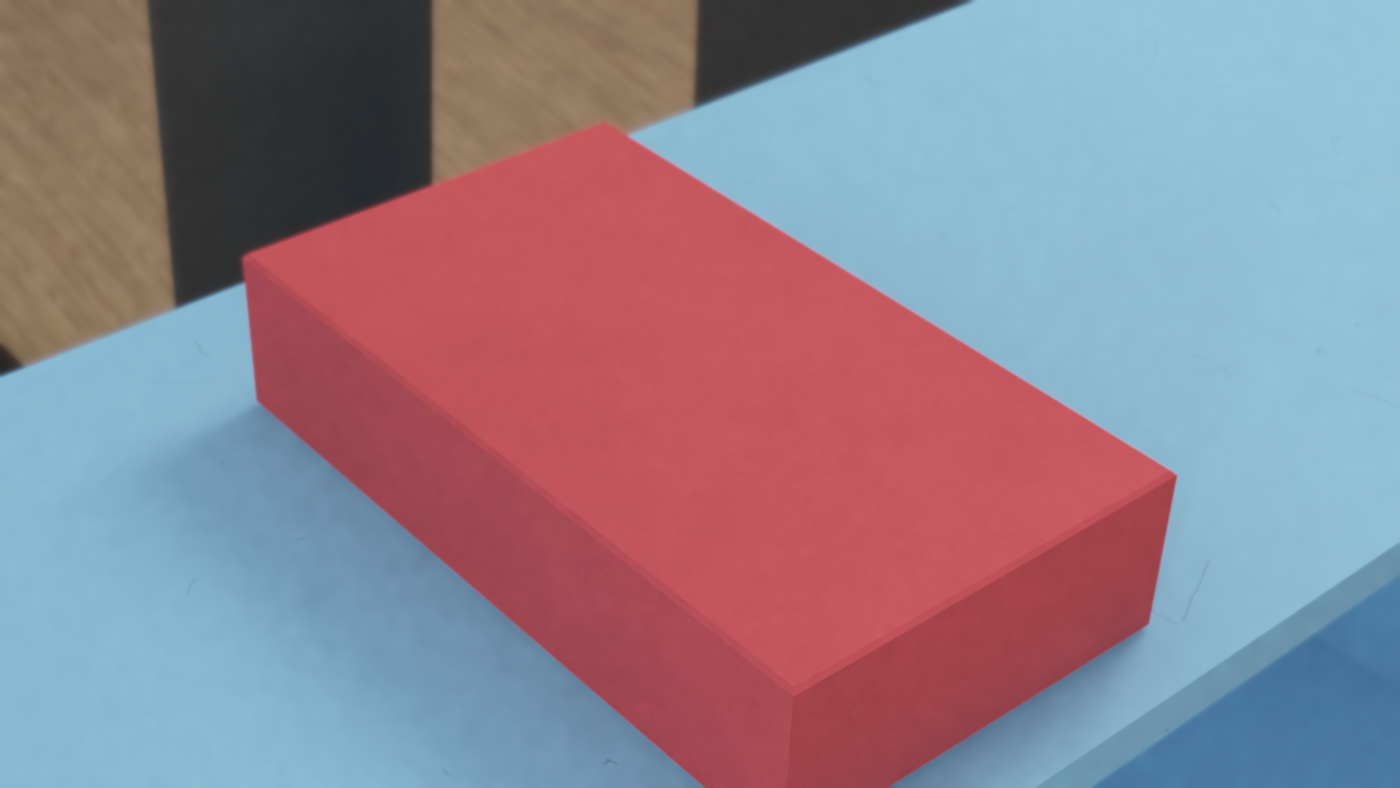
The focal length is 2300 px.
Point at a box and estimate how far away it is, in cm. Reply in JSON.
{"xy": [708, 462], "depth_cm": 35.7}
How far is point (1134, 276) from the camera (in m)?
0.467
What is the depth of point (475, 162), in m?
2.738
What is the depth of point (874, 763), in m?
0.338
